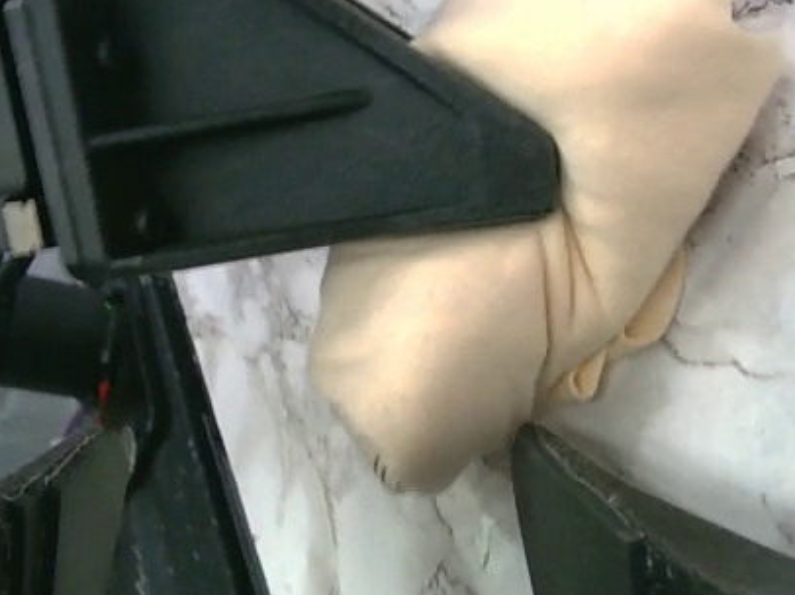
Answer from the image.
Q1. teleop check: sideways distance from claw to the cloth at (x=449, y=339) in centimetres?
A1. About 2 cm to the right.

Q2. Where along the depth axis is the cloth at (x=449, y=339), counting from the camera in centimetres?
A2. Approximately 13 cm.

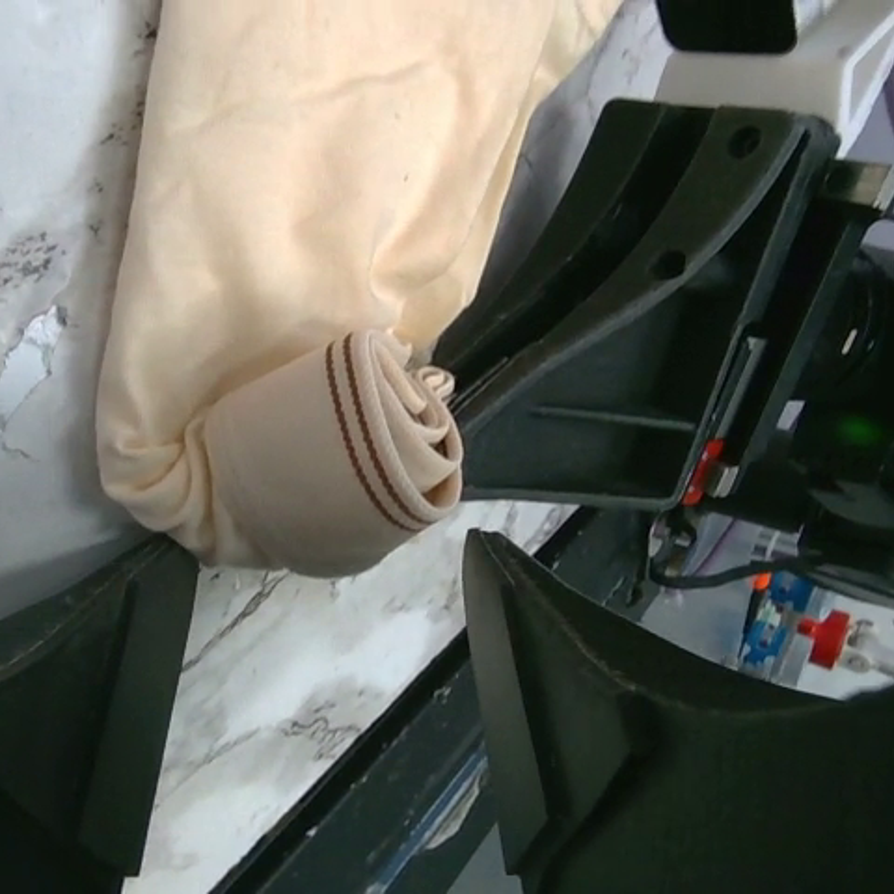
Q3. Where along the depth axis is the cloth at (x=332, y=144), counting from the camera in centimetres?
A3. Approximately 14 cm.

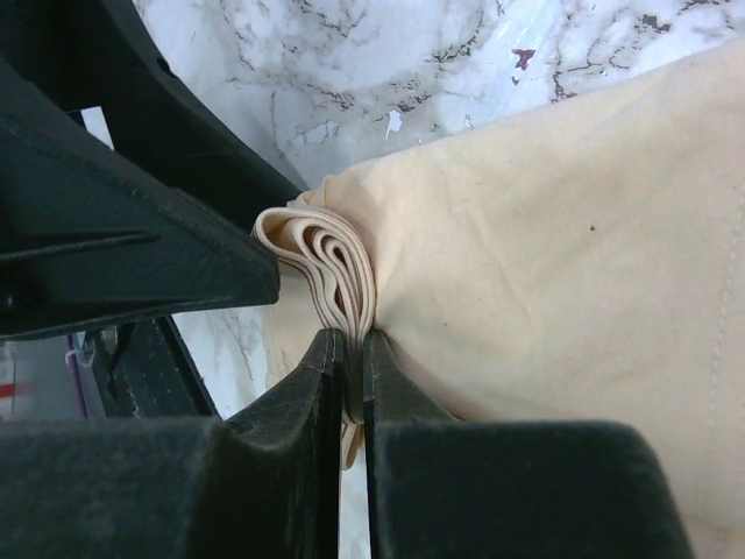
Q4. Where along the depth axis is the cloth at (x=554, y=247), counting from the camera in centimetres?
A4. Approximately 11 cm.

